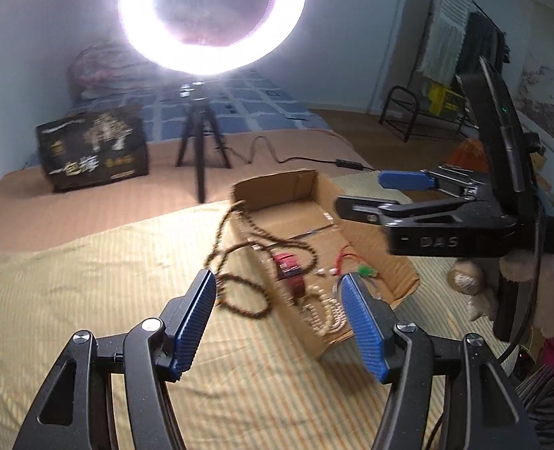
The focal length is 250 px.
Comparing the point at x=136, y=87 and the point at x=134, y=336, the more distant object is the point at x=136, y=87.
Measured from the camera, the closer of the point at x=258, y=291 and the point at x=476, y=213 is the point at x=476, y=213.
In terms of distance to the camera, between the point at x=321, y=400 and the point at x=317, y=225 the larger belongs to the point at x=317, y=225.
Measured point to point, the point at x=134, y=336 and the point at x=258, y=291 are 254 millimetres apart.
